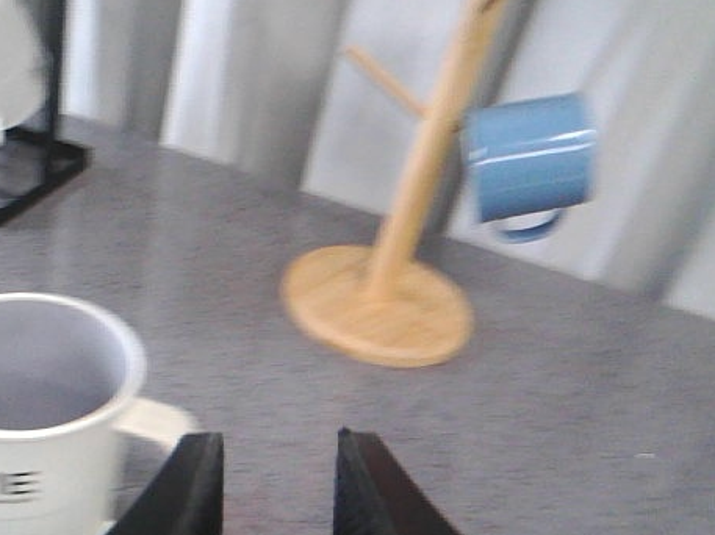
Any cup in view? yes
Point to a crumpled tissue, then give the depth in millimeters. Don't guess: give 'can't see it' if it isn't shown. can't see it
